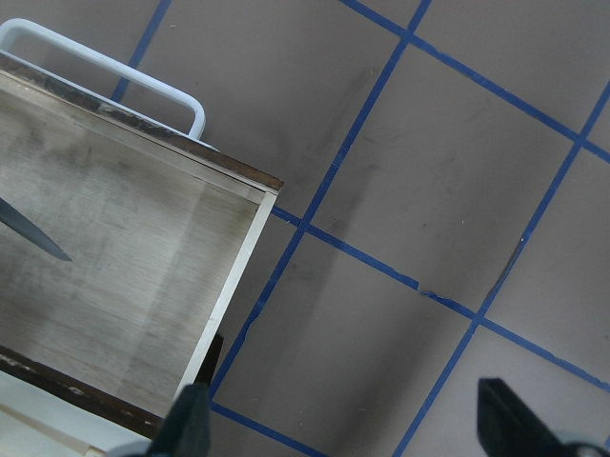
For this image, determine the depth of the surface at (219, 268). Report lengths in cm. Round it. 39 centimetres.
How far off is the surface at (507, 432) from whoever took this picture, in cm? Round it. 12 centimetres.
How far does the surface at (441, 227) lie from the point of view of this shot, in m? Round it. 0.52 metres.
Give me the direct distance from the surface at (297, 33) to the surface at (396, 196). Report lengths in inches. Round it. 8 inches.
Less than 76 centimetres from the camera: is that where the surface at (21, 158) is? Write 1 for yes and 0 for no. 1
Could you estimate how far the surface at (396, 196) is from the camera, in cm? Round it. 51 centimetres.
